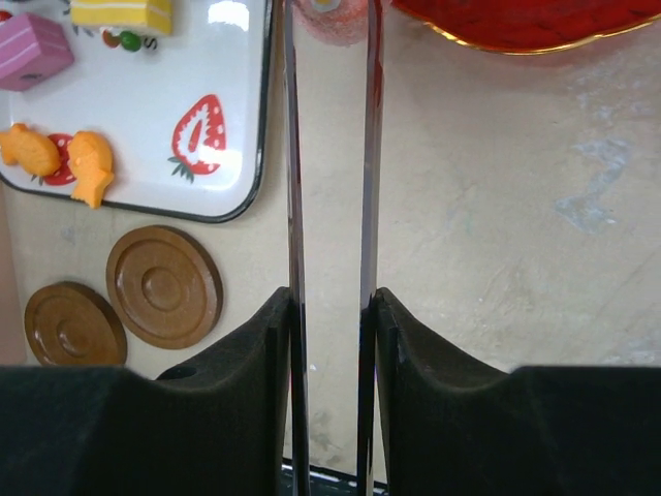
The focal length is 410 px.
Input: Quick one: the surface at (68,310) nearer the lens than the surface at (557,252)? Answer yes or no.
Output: No.
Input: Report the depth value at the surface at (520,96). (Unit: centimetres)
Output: 25 centimeters.
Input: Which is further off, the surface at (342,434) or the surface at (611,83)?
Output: The surface at (342,434).
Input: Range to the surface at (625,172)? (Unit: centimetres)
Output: 25 centimeters.
